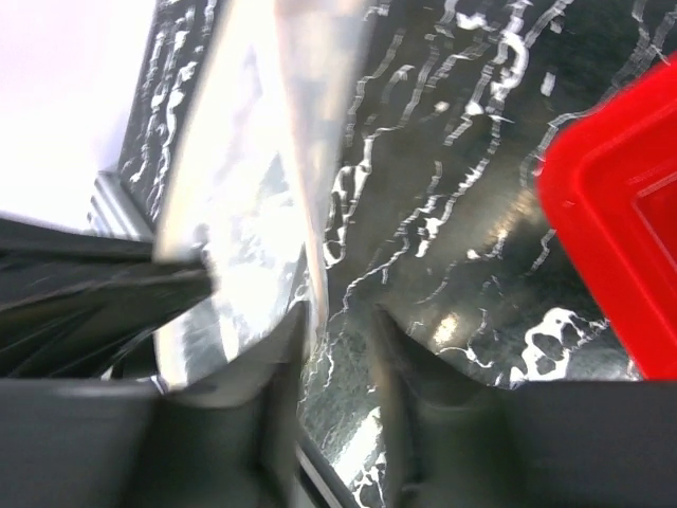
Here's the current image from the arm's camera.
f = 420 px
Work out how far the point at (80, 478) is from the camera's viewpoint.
3.0 cm or so.

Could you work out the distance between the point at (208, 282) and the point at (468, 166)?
That's roughly 16.5 cm.

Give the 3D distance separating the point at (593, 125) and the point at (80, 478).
It comes to 15.0 cm.

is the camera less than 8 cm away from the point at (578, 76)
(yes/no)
No.

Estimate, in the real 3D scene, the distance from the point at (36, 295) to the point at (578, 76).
About 23.5 cm.

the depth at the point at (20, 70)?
That's 47.6 cm.

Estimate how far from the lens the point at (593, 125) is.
Approximately 12.8 cm.

